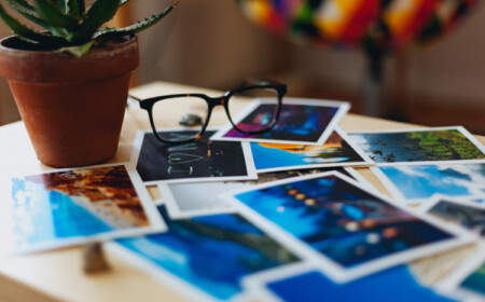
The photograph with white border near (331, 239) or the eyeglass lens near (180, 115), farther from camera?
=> the eyeglass lens
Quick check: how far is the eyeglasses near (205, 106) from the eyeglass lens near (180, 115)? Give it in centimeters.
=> 4.3 cm
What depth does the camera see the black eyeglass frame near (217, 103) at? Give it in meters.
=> 0.719 m
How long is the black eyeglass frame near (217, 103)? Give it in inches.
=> 4.9 in
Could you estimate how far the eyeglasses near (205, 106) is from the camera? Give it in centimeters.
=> 82.4 cm
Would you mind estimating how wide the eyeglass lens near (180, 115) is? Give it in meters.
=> 0.055 m
